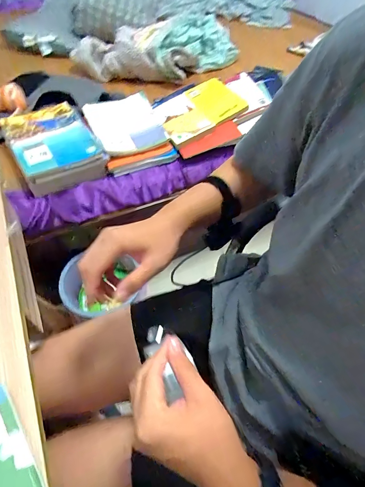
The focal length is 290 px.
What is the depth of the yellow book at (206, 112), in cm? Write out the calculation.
Endpoints: (166, 137), (242, 97)
True span ≈ 29.8 cm
Apparent span = √((242 - 166)² + (137 - 97)²) = 86 px
Depth = focal length × true span / apparent span = 290 × 29.8 / 86 = 100.5 cm
